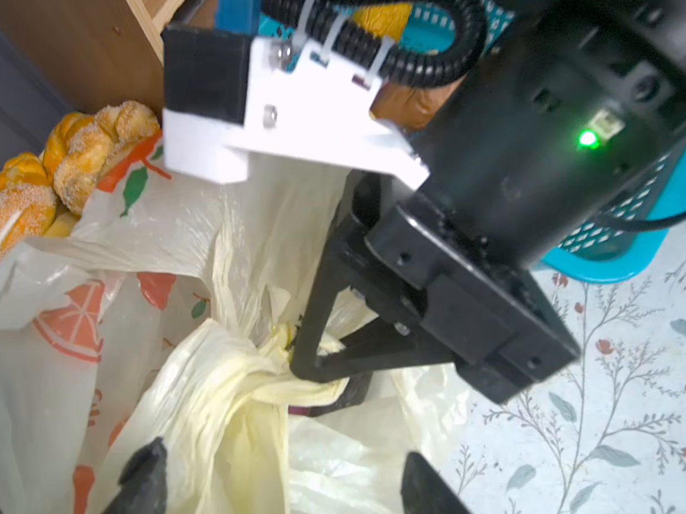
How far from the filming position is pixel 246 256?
19.6 centimetres

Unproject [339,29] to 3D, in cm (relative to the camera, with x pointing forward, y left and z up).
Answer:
(12.4, 0.2, 6.8)

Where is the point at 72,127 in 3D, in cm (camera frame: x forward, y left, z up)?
(39.7, 31.3, 14.0)

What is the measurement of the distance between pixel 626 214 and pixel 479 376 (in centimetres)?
23.9

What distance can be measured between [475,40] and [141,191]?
153 mm

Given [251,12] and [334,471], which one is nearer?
[251,12]

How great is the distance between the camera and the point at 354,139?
0.122m

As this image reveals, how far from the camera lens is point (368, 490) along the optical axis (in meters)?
0.189

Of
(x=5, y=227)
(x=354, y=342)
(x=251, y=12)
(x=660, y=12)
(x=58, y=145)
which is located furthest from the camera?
(x=58, y=145)

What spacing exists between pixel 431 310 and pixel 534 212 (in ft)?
0.143

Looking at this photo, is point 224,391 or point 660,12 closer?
point 660,12

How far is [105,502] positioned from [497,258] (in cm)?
13.7

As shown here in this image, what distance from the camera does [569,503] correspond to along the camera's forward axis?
310 mm

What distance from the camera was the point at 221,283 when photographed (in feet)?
0.601

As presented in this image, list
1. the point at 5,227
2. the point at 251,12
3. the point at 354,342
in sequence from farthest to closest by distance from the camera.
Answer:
the point at 5,227 → the point at 354,342 → the point at 251,12

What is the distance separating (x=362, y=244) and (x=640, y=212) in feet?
0.772

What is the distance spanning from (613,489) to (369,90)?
0.333 m

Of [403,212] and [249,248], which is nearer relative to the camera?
[403,212]

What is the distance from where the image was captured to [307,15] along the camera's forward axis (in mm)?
124

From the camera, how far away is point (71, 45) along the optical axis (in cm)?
32.7

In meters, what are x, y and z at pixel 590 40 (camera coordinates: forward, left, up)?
(0.107, -0.060, 0.051)

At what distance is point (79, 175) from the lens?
13.18 inches

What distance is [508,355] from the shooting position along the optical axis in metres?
0.114
